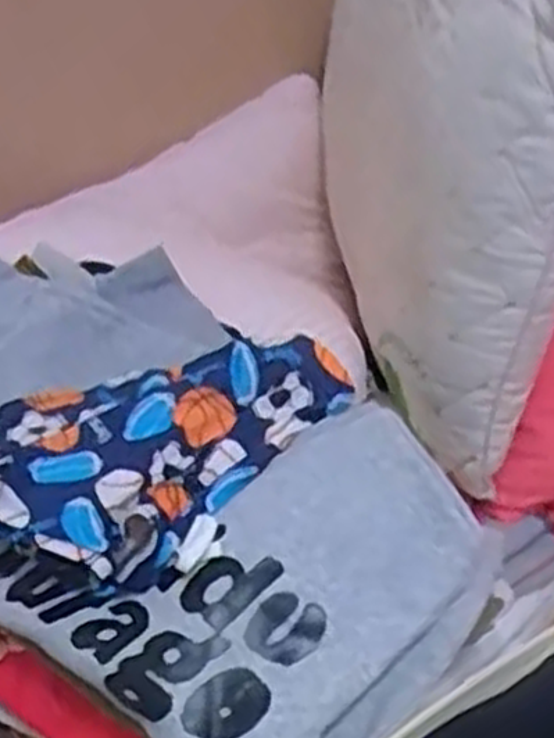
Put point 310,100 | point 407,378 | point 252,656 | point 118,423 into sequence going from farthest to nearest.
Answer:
point 310,100
point 407,378
point 118,423
point 252,656

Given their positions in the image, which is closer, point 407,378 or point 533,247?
point 533,247

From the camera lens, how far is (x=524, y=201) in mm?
709

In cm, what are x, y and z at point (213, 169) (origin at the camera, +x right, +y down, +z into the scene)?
(-7.2, -21.9, 121.5)

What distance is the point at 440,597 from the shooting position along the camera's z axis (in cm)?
57.8

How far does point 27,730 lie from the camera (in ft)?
2.314

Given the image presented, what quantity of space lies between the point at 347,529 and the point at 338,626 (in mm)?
57

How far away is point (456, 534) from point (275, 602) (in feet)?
0.364

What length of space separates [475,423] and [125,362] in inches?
9.92

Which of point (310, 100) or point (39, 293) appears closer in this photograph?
point (39, 293)

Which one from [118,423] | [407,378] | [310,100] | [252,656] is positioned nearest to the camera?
[252,656]

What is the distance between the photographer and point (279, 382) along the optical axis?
697 millimetres

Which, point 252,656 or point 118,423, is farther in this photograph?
point 118,423

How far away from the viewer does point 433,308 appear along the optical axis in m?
0.772

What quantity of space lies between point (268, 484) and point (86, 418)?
13.9cm

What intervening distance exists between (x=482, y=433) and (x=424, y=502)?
169mm

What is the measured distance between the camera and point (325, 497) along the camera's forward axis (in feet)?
2.007

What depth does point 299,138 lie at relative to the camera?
122.2 centimetres

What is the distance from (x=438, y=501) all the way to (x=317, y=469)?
0.077m

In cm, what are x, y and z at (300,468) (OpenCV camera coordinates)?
(1.4, 6.1, 63.3)

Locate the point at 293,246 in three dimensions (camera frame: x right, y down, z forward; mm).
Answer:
(18, -134, 1201)

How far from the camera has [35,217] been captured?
0.934 meters

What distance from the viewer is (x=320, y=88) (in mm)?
1230
